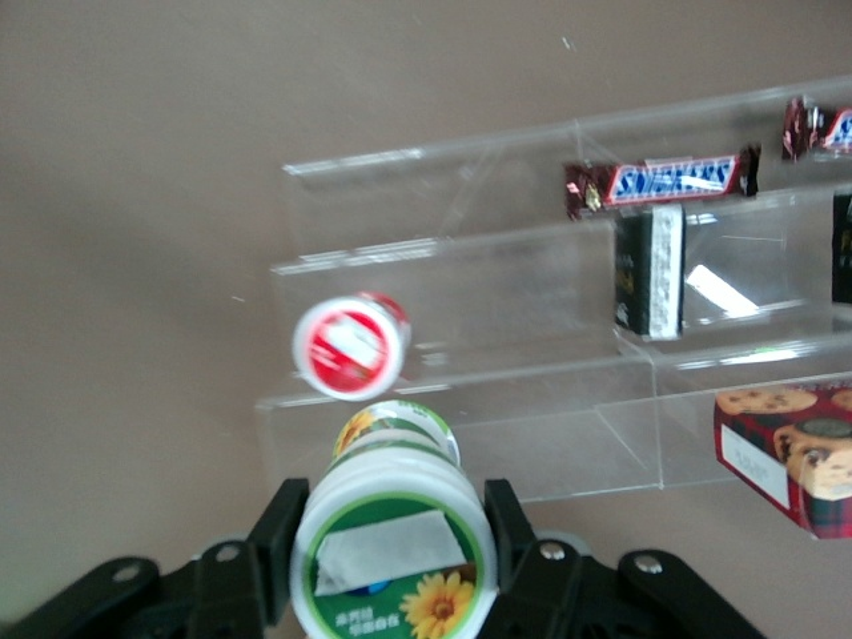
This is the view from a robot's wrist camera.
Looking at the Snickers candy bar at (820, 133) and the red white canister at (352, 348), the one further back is the Snickers candy bar.
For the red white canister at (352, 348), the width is 6.0 centimetres.
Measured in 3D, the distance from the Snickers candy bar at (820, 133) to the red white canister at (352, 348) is 36.9 centimetres.
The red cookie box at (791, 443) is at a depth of 22.3 centimetres.
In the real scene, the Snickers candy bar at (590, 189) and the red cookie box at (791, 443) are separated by 22.4 centimetres, point to point.
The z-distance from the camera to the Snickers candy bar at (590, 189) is 38.3 centimetres.
